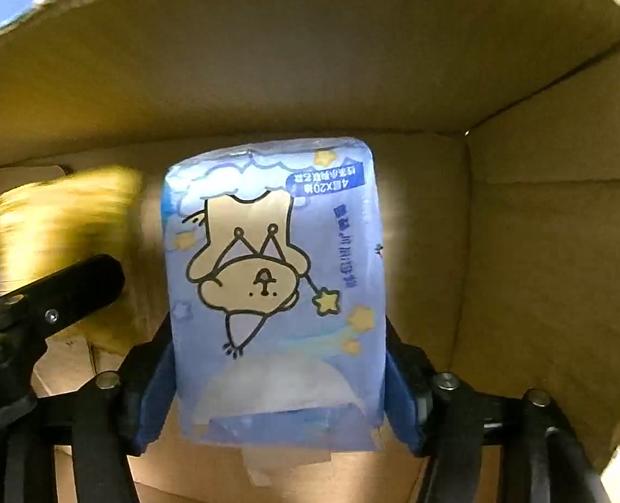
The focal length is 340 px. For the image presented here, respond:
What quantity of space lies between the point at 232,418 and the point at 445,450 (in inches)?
2.08

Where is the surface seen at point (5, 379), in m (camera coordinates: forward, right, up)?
(0.043, -0.059, -0.028)

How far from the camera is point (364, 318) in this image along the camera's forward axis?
0.080 metres

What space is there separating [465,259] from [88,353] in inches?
7.85

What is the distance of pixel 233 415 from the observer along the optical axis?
0.078 meters

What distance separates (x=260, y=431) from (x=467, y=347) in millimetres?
102

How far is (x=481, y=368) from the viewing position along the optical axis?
0.124 m

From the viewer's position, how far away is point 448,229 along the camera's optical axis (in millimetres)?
134

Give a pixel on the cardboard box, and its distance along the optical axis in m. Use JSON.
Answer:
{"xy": [552, 239], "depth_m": 0.083}

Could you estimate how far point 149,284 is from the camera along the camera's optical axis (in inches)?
5.74

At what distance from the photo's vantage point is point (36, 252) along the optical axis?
0.103 m

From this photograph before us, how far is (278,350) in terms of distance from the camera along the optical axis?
8.0 cm

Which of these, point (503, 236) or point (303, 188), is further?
point (503, 236)

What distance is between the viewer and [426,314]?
14.1cm

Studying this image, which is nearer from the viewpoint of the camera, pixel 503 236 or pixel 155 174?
pixel 503 236

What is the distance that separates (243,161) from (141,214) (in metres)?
0.088

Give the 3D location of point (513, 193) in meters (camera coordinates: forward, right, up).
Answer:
(0.104, 0.074, 0.019)

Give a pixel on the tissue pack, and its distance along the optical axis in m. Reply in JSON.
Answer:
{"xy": [279, 294], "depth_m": 0.081}

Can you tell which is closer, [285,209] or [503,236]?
[285,209]
